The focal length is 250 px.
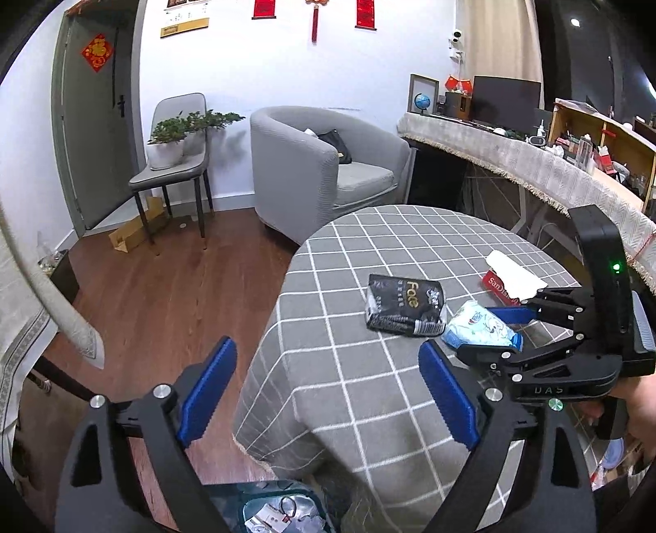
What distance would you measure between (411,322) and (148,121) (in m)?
1.768

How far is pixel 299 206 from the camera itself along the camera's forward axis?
3.202 feet

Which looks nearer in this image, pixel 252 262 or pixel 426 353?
pixel 426 353

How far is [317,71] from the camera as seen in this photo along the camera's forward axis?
1.174 metres

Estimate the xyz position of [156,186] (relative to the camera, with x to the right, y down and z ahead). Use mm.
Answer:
(-809, -408, 949)

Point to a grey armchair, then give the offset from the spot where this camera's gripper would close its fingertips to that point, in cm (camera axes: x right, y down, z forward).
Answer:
(320, 172), offset (-1.9, -37.6, 69.0)

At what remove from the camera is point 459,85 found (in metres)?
1.256

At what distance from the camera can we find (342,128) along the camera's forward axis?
1.277 m

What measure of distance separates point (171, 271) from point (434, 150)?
168.0 cm

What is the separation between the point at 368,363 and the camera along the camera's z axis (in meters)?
0.181

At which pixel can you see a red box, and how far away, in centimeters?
[498, 285], 23.9 centimeters

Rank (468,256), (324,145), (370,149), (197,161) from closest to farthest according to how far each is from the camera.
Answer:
(468,256) → (324,145) → (197,161) → (370,149)

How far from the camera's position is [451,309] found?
23.1cm

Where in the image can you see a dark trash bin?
(279, 513)

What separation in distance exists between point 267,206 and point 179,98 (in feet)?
3.046

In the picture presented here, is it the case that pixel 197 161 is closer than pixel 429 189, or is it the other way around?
pixel 197 161

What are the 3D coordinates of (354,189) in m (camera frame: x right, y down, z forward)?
(0.117, -0.343, 1.002)

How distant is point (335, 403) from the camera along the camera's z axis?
0.506 ft

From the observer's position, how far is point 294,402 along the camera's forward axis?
159mm

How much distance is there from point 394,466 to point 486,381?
0.105 meters
